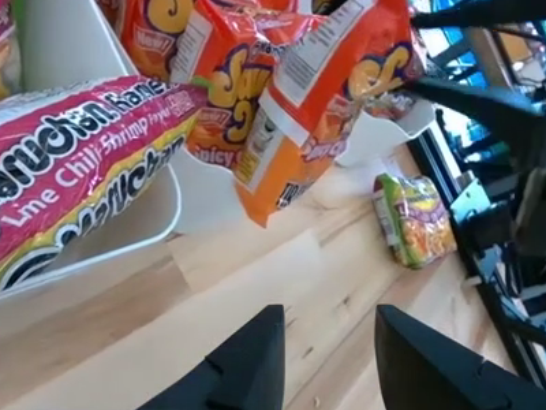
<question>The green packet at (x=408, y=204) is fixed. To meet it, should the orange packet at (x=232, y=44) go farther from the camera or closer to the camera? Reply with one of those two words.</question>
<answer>Farther.</answer>
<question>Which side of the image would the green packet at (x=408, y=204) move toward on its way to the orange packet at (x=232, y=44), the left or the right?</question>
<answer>Left.</answer>
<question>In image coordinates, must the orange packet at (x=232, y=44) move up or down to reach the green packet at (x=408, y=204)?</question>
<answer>Down.</answer>
